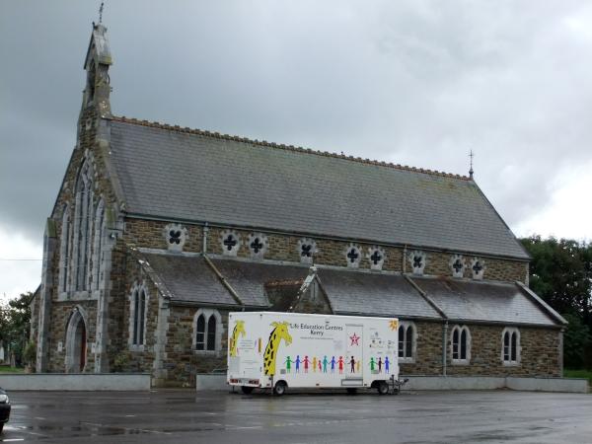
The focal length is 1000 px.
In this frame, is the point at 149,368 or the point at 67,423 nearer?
the point at 67,423

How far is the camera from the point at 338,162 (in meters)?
57.7

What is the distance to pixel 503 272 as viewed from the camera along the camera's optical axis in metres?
60.2

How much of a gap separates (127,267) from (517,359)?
23.0 metres

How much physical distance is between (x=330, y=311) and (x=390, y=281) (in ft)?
29.9

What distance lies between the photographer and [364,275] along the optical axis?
174ft

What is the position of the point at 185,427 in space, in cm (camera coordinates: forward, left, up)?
(2173, 241, -447)

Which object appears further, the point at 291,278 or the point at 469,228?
the point at 469,228

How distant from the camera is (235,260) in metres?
48.7

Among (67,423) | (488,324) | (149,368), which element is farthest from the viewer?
(488,324)

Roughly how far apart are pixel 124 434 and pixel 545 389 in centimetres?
3392

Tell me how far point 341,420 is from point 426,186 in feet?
123

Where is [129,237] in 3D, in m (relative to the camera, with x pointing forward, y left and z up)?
(45.75, 7.61, -0.70)

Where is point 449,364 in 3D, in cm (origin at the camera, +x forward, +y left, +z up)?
(5247, -805, -749)

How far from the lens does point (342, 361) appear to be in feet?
128

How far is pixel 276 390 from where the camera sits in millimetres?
37062

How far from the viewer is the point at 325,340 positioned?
126 ft

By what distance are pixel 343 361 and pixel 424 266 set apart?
59.9 feet

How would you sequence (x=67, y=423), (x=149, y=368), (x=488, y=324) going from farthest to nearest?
(x=488, y=324) → (x=149, y=368) → (x=67, y=423)

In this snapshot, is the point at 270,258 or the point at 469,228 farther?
the point at 469,228

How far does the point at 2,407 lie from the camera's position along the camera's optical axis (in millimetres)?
20047

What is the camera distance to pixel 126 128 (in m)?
49.7

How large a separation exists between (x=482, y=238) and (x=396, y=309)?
469 inches
